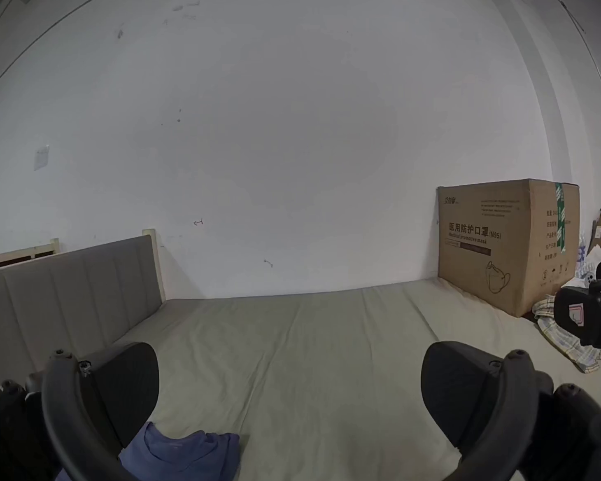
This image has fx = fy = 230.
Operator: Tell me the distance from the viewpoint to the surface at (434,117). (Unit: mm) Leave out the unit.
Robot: 1032
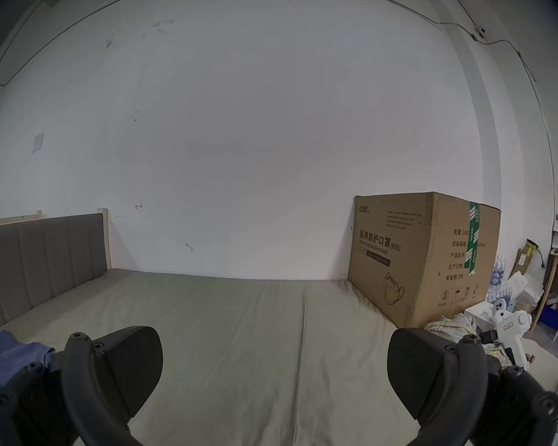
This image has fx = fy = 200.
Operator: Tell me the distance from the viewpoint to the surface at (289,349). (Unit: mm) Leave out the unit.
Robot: 512
